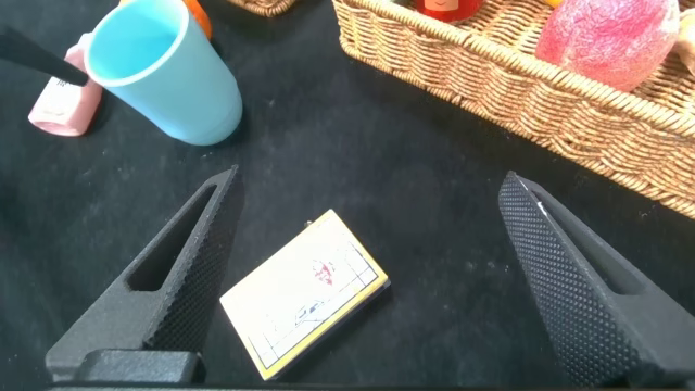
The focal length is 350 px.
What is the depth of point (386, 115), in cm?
28.1
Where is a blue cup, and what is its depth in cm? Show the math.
Pixel: (177, 82)
Edge pixels: (140, 112), (201, 29)
Apparent size = sqrt((201 - 140)^2 + (112 - 29)^2) = 103 px
Actual size: about 7.3 cm
Depth = focal length * actual size / apparent size = 350 * 7.3 / 103 = 24.8 cm
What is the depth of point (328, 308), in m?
0.217
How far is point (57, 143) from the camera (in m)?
0.355
